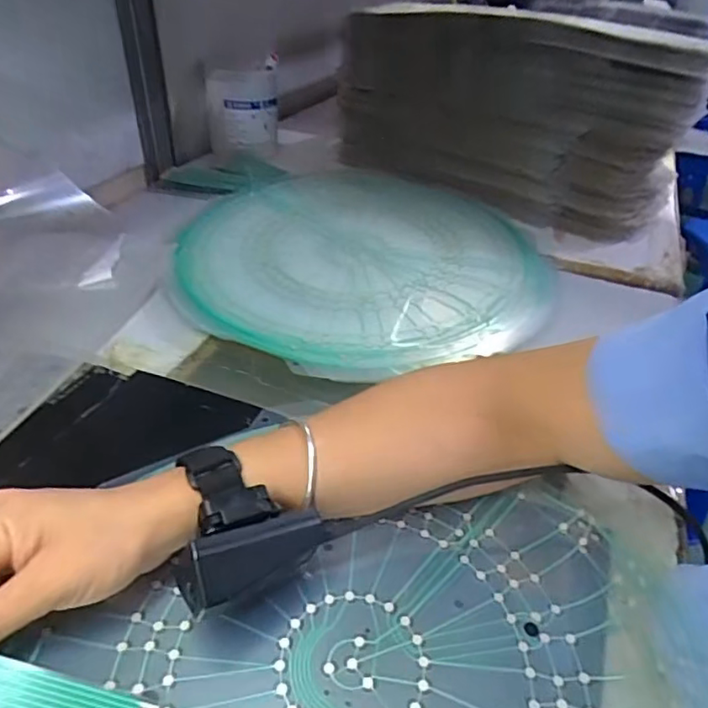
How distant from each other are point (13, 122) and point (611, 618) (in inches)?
25.34

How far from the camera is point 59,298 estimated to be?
54.4cm

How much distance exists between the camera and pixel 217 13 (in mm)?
934

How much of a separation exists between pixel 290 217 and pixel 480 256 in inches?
8.58

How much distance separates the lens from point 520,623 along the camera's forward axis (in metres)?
0.300

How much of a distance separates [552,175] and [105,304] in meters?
0.502

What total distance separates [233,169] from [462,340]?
1.451ft

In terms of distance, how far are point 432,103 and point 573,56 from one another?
16.3cm

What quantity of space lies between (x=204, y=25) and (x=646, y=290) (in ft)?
2.726

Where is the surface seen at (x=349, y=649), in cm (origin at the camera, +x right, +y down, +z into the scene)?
(-0.2, 14.8, 28.7)

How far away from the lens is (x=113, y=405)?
42.7 cm

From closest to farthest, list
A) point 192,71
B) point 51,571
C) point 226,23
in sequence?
point 51,571, point 192,71, point 226,23

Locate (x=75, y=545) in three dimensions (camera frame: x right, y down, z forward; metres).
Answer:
(-0.128, 0.088, 0.264)

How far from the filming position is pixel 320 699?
0.879ft

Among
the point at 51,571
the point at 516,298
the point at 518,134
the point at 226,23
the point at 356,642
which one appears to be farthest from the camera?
the point at 226,23

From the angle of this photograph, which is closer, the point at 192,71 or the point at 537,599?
the point at 537,599

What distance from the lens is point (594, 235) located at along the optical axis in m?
0.655

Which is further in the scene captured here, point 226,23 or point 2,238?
point 226,23

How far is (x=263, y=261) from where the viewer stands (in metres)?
0.573

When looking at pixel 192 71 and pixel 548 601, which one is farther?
pixel 192 71

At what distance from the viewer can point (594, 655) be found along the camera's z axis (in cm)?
28.7

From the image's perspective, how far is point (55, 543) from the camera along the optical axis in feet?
0.858

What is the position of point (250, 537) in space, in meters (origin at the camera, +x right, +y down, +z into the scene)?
(-0.050, 0.088, 0.274)
